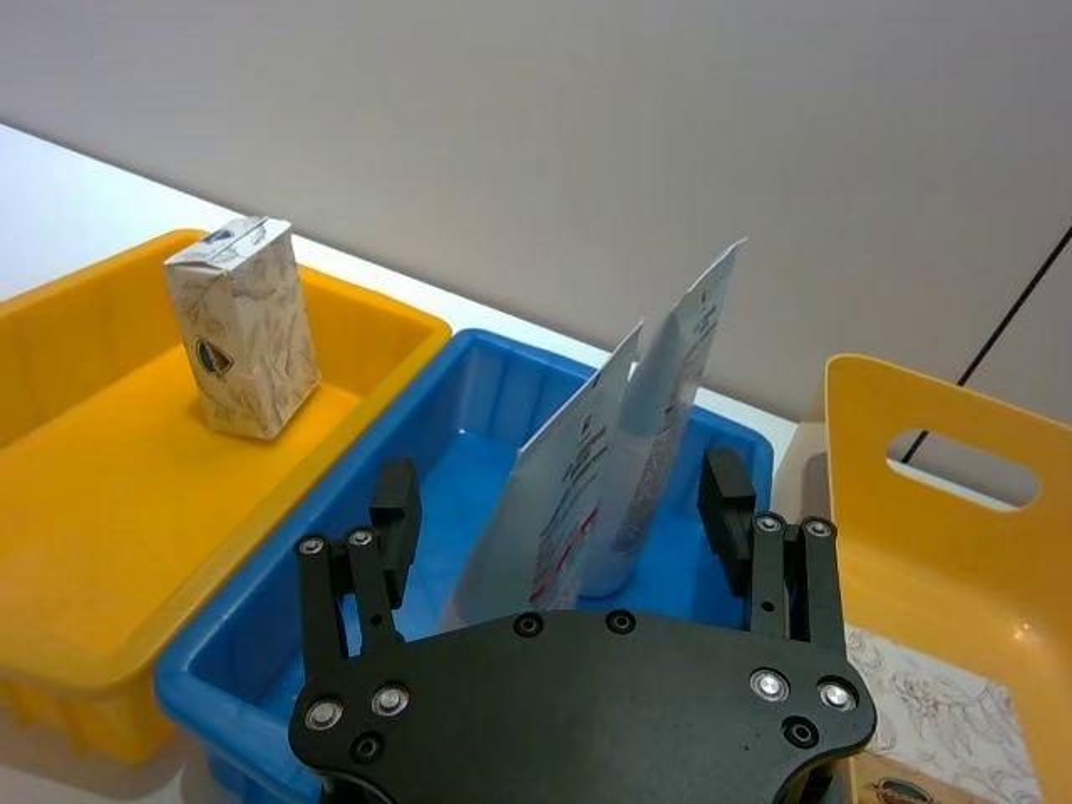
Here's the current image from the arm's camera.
The pale boxy pack seen at (231, 283) has a width of 6.1 cm.
From the lens, the pale boxy pack seen at (231, 283) is about 28.2 cm away.
The distance of the large yellow bin seen at (131, 506) from the pale boxy pack seen at (231, 283) is about 11.8 cm.
